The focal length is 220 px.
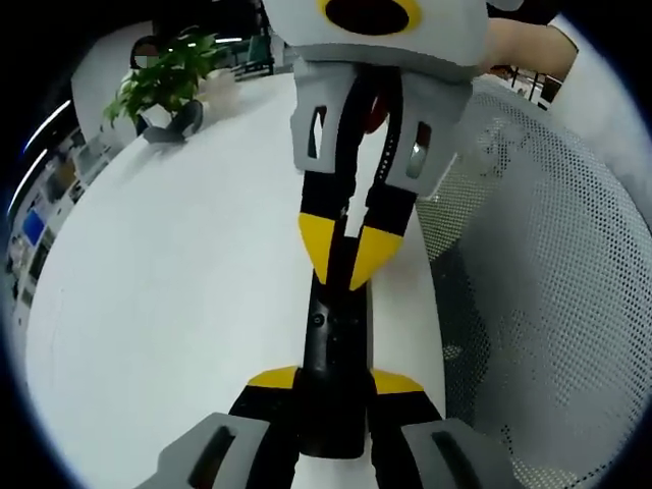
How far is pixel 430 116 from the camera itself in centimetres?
7.4

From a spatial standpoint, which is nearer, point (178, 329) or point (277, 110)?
point (178, 329)

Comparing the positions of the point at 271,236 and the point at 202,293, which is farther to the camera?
the point at 271,236

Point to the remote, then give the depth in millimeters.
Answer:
[332, 382], 107 millimeters

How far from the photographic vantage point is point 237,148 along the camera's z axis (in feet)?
0.945

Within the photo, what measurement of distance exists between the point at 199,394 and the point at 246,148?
33.1cm

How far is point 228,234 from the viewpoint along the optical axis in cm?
18.5

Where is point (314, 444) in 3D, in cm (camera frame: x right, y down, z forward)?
(-1.2, 9.5, 8.3)

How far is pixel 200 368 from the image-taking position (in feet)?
0.388

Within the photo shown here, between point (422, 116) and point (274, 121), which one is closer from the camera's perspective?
point (422, 116)

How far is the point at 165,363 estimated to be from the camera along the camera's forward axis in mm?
116

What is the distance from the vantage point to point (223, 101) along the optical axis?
0.369 metres

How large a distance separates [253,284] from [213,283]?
3.8cm

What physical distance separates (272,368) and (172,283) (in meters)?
0.124

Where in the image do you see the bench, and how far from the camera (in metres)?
[183, 275], 0.160 metres

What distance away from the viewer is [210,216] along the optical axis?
7.86 inches

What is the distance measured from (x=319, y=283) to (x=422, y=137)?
11.0cm

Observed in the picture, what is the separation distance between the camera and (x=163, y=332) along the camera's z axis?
0.129 m

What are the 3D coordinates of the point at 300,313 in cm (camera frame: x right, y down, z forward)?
(-2.6, 3.5, 14.5)
